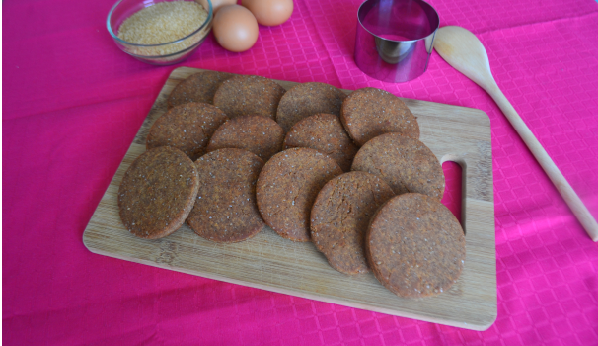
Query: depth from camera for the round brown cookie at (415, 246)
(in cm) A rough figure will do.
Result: I'd estimate 29 cm.
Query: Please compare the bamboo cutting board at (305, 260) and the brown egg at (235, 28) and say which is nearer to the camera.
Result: The bamboo cutting board sits closer.
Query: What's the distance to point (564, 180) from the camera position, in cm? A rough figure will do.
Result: Its depth is about 36 cm.
